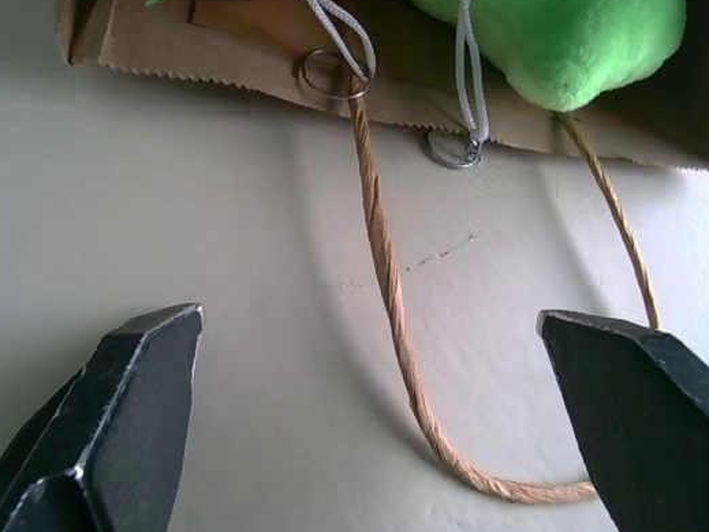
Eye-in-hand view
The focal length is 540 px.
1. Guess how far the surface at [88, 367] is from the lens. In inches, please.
~2.7 inches
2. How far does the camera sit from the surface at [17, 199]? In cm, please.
~11.1 centimetres
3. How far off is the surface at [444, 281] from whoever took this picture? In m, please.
~0.141 metres
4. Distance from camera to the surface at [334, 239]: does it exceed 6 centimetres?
Yes
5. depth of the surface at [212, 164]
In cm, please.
~13.1 centimetres
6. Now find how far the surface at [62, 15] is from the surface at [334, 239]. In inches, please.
~3.0 inches
